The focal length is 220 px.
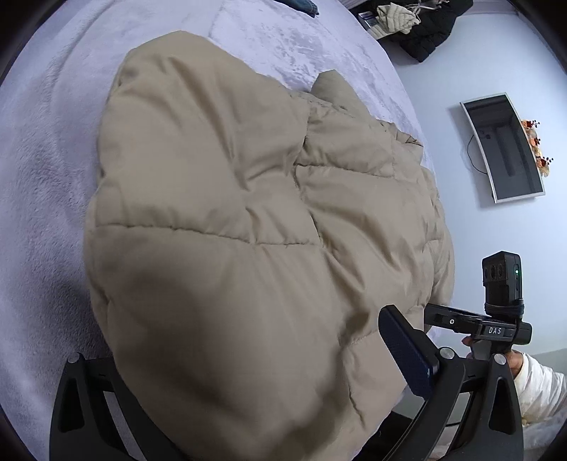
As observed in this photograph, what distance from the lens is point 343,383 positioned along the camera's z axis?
0.099 meters

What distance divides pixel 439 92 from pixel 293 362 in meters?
1.941

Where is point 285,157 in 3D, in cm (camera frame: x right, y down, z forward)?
(0.0, -4.4, 10.9)

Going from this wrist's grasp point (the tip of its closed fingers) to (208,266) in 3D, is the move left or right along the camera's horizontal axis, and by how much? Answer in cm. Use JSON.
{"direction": "left", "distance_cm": 2.2}

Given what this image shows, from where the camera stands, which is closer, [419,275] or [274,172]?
[274,172]

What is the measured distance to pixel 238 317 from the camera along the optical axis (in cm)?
6.3

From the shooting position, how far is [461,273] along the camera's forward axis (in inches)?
45.30

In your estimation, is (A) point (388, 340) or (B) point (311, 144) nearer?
(A) point (388, 340)

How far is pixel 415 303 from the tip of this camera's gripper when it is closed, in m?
0.113

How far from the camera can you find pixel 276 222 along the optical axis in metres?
0.095

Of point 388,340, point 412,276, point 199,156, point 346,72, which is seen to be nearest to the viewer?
point 199,156

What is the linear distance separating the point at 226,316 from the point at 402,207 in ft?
0.450

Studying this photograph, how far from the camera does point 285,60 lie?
20.7 centimetres

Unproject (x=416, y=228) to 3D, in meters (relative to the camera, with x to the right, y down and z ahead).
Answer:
(0.098, -0.011, 0.144)

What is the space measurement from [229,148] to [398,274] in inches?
4.84

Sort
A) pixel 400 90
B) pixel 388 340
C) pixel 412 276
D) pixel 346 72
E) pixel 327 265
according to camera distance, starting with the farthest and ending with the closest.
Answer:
pixel 400 90
pixel 346 72
pixel 412 276
pixel 327 265
pixel 388 340

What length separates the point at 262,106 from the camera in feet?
0.289

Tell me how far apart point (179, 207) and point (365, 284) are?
0.317 feet

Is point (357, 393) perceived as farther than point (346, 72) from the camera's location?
No

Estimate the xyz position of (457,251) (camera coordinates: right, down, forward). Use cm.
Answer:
(118.6, 5.9, 117.1)

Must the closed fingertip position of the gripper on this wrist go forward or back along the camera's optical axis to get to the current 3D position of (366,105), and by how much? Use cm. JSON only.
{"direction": "forward", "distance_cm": 18.3}

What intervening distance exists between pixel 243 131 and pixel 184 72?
38 millimetres

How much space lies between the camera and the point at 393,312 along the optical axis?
0.093 meters

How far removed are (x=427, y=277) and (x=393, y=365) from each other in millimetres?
82

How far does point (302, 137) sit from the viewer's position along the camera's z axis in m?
0.114

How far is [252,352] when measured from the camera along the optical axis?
6.2 cm

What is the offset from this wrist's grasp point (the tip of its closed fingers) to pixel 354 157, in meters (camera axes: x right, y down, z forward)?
(0.047, -0.092, 0.006)
